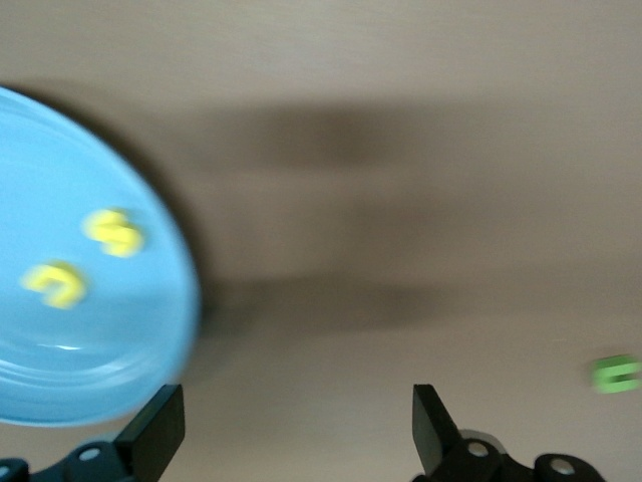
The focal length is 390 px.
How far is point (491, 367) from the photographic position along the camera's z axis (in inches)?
9.89

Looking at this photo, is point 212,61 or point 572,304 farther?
point 572,304

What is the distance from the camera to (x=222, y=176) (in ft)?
0.65

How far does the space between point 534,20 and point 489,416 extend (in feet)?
0.79

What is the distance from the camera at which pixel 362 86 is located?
7.14 inches

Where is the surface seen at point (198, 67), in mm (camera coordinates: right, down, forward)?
(-58, -81, 177)

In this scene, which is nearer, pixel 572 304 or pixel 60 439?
pixel 572 304

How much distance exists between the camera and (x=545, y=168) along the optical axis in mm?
198

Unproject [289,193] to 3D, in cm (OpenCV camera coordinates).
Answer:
(-1.8, -2.7, 20.2)

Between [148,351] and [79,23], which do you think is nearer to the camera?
[79,23]

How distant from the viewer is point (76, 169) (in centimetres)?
18.9

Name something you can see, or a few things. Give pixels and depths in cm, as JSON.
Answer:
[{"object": "blue plate", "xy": [90, 362], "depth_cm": 23.6}]

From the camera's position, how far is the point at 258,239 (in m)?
0.21

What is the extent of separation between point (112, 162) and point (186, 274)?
0.203ft

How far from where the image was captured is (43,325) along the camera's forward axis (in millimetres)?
228

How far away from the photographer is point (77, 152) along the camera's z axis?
184mm

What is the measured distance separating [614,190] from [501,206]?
60 mm

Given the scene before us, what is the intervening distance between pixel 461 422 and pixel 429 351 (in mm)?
69
